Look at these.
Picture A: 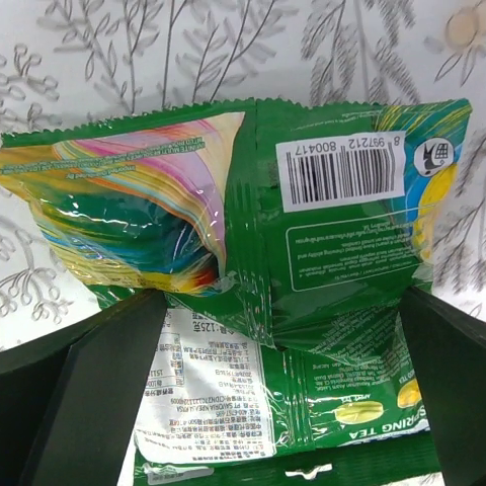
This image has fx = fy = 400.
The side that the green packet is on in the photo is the right.
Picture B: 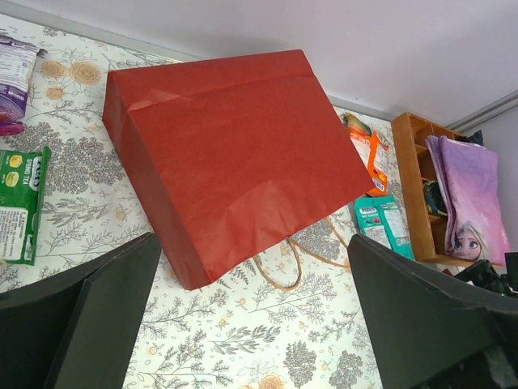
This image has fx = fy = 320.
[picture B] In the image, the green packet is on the left.
